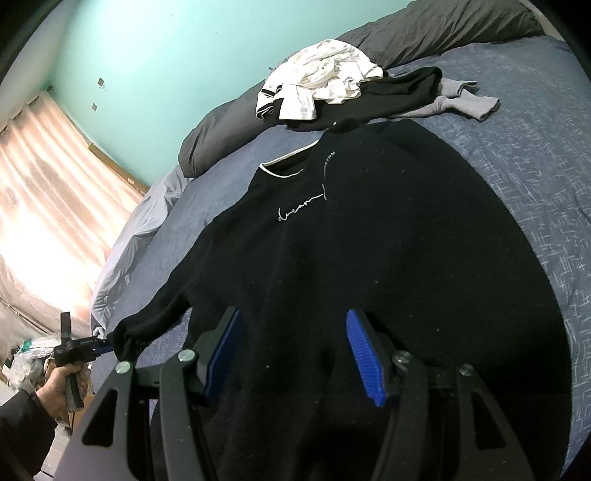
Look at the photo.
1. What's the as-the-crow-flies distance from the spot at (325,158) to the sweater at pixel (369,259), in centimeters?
15.6 centimeters
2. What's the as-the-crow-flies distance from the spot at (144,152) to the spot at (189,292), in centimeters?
169.3 centimeters
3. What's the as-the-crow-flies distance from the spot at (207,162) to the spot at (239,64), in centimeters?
53.6 centimeters
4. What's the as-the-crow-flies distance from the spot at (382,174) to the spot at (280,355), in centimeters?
16.0 centimeters
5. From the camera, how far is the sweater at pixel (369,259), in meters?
0.144 meters
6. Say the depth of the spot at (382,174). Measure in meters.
0.164 meters
